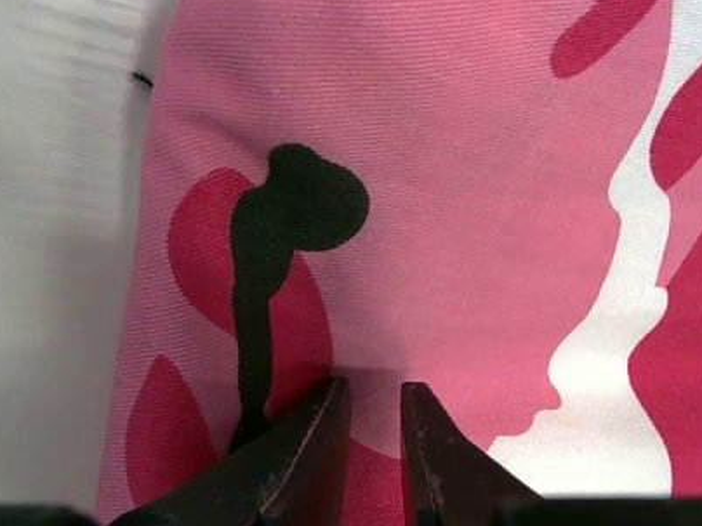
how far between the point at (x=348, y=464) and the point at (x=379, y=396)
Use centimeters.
About 1.6 centimeters
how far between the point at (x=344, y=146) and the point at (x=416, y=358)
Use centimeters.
About 5.2 centimeters
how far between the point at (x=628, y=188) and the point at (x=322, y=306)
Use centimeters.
About 7.5 centimeters
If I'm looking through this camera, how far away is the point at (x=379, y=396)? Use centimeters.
About 14.8 centimeters
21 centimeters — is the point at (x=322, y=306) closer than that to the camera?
Yep
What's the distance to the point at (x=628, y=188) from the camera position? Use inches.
About 5.9 inches
